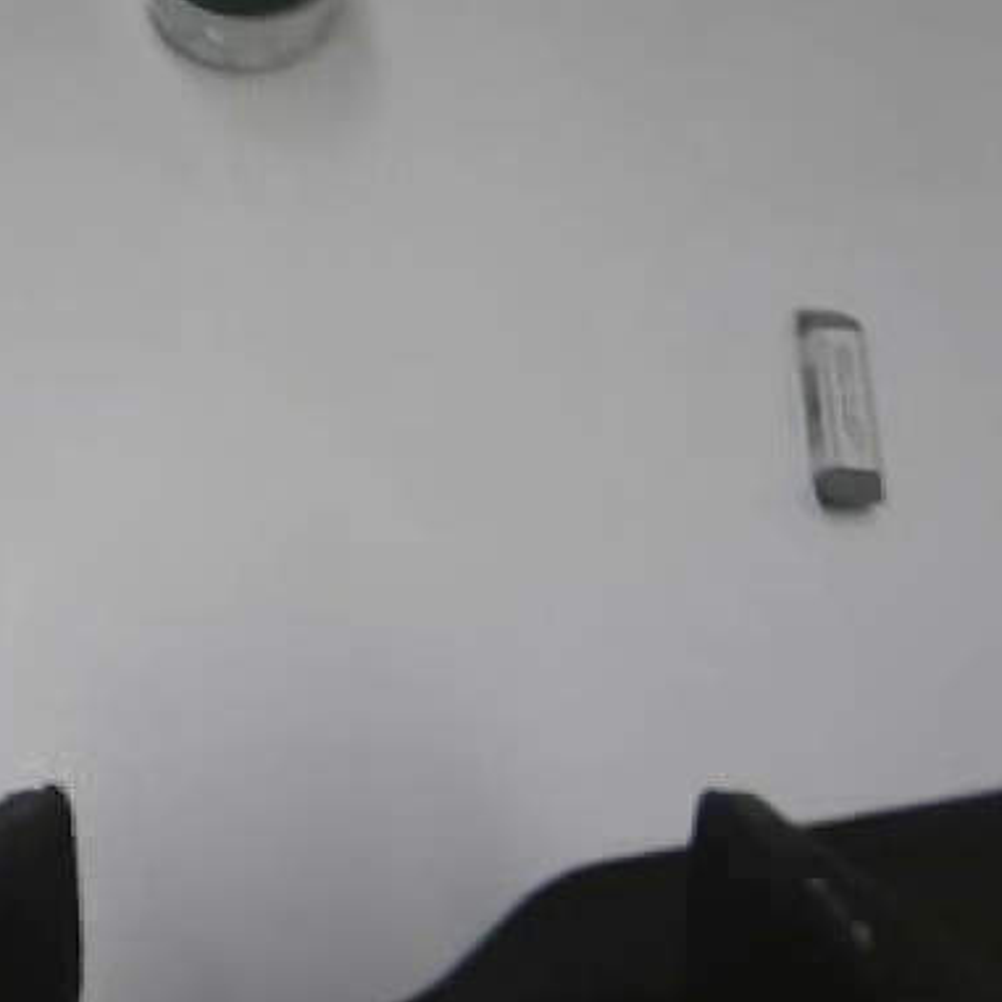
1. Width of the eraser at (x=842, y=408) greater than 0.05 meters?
no
